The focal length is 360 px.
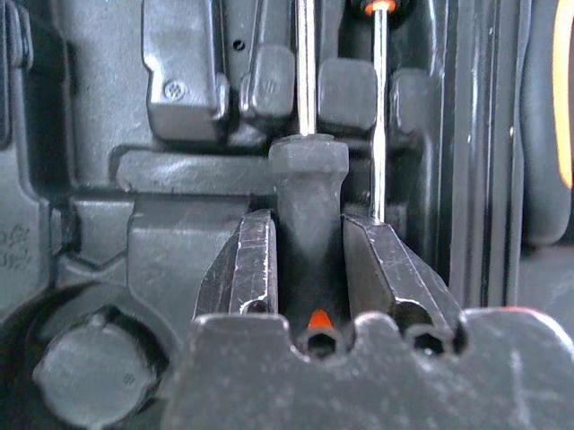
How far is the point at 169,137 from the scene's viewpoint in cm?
9.9

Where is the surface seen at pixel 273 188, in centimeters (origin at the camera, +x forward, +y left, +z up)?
(10.8, 0.2, 0.8)

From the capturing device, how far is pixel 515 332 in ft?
0.158

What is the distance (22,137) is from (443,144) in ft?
0.388

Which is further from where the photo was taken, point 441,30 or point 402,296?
point 441,30

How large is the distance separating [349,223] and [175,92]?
2.26 inches

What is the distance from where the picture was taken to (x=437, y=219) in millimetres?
106

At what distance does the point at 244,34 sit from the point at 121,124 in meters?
0.046

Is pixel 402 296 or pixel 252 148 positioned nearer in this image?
pixel 402 296

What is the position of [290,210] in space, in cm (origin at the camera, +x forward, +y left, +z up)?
(8.9, -0.2, 0.1)

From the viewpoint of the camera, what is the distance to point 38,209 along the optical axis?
0.316 ft

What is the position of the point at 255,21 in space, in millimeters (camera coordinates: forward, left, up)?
(103, 8, 56)

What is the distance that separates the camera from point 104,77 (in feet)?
0.347

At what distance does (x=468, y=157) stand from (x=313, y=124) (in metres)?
0.046

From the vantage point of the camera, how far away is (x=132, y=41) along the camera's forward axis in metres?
0.107

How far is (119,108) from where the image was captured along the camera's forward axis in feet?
0.348

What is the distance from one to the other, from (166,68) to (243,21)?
0.029m

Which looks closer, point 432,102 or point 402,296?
point 402,296

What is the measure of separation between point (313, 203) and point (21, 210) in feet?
0.263

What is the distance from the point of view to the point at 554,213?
0.346ft

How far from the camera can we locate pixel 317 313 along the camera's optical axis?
0.287ft
